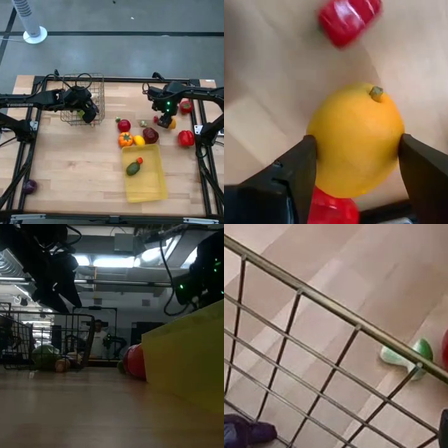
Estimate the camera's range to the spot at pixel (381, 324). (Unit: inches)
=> ~12.1 in
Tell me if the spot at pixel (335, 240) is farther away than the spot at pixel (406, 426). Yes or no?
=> yes
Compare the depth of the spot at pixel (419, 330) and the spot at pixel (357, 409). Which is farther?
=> the spot at pixel (419, 330)
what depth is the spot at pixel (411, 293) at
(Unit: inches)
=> ~12.9 in
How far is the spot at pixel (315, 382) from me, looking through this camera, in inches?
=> ~10.8 in
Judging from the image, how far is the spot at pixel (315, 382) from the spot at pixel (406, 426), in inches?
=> ~2.8 in
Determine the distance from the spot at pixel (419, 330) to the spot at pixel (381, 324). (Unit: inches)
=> ~1.2 in
